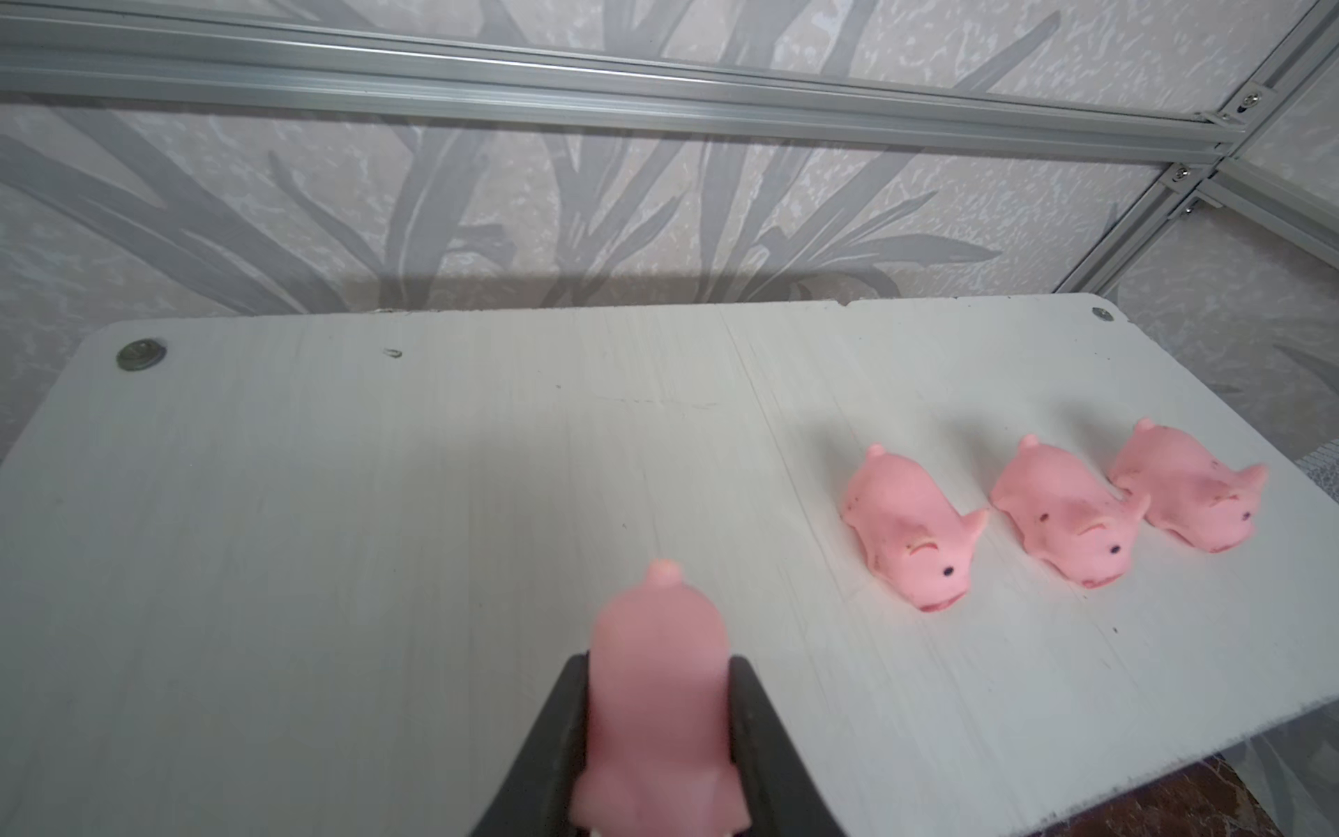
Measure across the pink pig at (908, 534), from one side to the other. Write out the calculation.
True size ≈ 3.2 cm
Edges: (881, 577), (938, 488)
Size in the image = √((938 − 881)² + (577 − 488)²) = 106 px
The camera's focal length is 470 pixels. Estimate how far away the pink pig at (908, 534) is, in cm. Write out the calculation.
Distance from the camera = focal length × true size ÷ size in the image = 470 × 3.2 ÷ 106 = 14.2 cm
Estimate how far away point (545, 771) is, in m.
0.065
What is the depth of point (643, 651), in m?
0.083
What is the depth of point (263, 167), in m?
0.292
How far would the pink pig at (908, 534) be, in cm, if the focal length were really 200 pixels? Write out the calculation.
Distance from the camera = focal length × true size ÷ size in the image = 200 × 3.2 ÷ 106 = 6.0 cm
